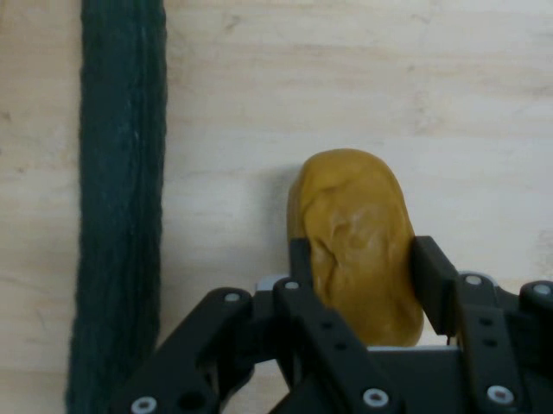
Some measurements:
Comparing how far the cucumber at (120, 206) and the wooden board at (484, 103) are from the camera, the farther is the wooden board.
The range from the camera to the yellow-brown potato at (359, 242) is 18.9 cm.
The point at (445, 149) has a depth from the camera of 26.7 cm.
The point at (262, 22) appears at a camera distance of 28.1 cm.
